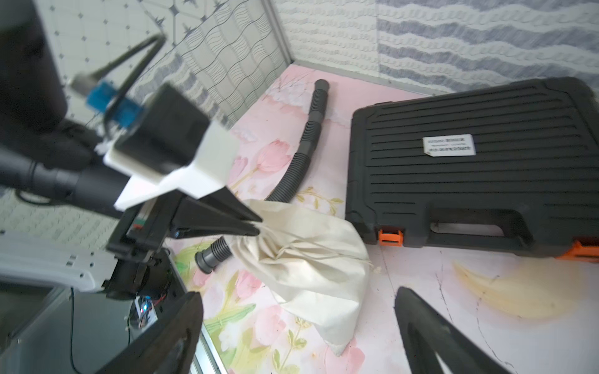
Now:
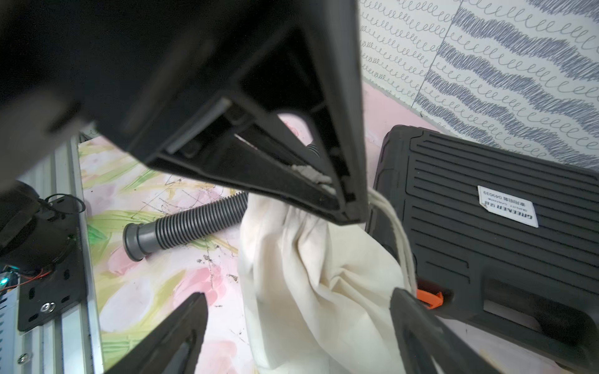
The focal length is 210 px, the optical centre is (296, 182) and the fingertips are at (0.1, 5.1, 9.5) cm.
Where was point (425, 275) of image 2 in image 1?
[383, 222]
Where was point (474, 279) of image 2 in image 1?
[420, 214]
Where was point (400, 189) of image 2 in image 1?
[360, 165]
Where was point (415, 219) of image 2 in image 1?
[373, 184]
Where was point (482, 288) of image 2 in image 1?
[427, 218]
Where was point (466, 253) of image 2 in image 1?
[414, 196]
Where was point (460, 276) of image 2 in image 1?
[409, 215]
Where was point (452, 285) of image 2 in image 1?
[404, 223]
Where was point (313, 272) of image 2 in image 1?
[255, 254]
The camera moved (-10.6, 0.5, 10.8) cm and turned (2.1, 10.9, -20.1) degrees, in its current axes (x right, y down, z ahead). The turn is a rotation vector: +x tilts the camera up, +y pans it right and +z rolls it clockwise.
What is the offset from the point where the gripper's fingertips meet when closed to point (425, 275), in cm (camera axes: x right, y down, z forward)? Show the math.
Same point in image 1: (383, 222)
Lens distortion: small
Without the rotation = (383, 222) rotated by (-2.1, -10.9, 20.1) degrees = (321, 247)
Disparity in x = 321 − 425 = -104 px
Pixels from centre = 321 − 296 = 25 px
Depth = (focal length × move right − pixels from centre × move ahead) / disparity = (210 × (-10.6) − 25 × 10.8) / (-104) = (-2226 − 270) / (-104) = -2496 / (-104) = 24.0 cm
Right of the camera ≈ 14.7 cm
Down from the camera ≈ 9.9 cm
From the fingertips = (right, down, depth) − fingertips = (14.7, 9.9, 24.0) − (0.1, 5.1, 9.5) = (14.6, 4.8, 14.5) cm
Is that point where the fingertips would close? no
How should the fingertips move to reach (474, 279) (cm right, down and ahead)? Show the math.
Same point in image 1: (420, 214)
Lens distortion: small
Without the rotation = (420, 214) rotated by (-2.1, -10.9, 20.1) degrees = (355, 250)
Disparity in x = 355 − 474 = -119 px
Pixels from centre = 355 − 296 = 59 px
Depth = (focal length × move right − pixels from centre × move ahead) / disparity = (210 × (-10.6) − 59 × 10.8) / (-119) = (-2226 − 637.2) / (-119) = -2863.2 / (-119) = 24.1 cm
Right of the camera ≈ 20.5 cm
Down from the camera ≈ 10.5 cm
From the fingertips = (right, down, depth) − fingertips = (20.5, 10.5, 24.1) − (0.1, 5.1, 9.5) = (20.4, 5.4, 14.6) cm
Is that point where the fingertips would close? no
